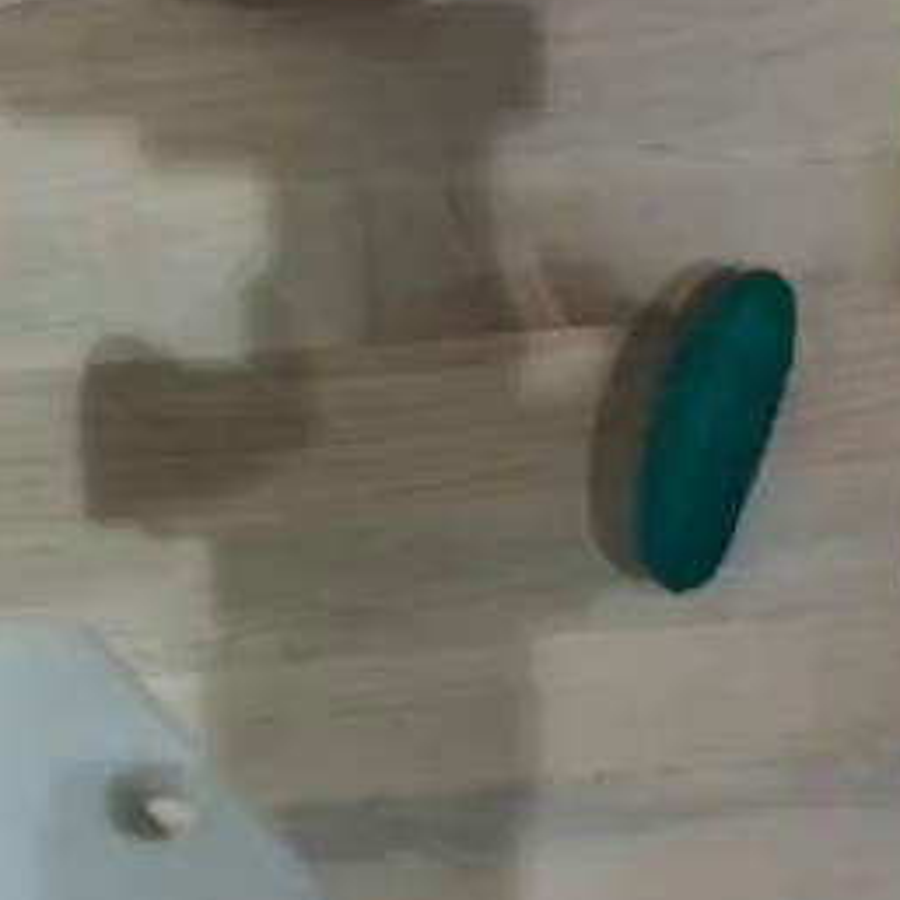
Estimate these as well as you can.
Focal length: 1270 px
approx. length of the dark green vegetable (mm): 89
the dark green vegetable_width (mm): 32
